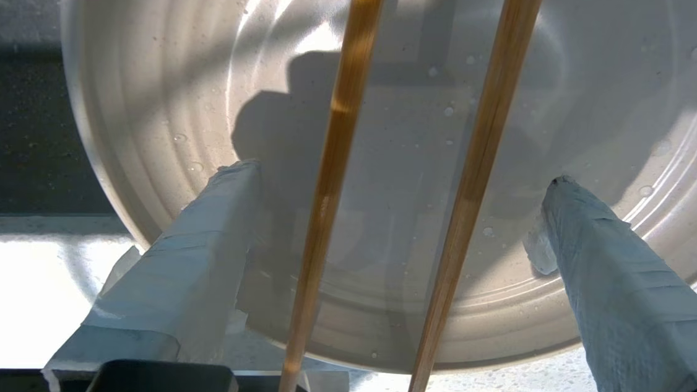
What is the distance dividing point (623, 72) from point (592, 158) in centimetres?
3.0

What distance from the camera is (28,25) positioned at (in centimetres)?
34.2

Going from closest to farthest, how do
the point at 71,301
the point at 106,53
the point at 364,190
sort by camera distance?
the point at 106,53
the point at 364,190
the point at 71,301

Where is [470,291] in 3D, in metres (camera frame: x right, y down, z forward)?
(0.053, 0.042, 0.170)

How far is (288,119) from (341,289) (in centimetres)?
7.8

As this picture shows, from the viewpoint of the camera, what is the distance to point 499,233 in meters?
0.16

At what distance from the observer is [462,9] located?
0.12 metres

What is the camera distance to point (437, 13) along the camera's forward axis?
0.12 meters

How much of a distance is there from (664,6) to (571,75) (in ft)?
0.10

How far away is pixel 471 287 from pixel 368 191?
6.5 centimetres

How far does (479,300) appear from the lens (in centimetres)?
17.2

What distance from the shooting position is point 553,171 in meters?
0.14

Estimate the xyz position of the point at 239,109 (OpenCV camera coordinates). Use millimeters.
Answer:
(-36, -28, 133)

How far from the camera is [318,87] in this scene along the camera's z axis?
12.8 cm

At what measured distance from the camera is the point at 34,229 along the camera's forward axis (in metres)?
0.18

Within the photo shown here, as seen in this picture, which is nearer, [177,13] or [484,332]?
[177,13]

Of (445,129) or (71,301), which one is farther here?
(71,301)
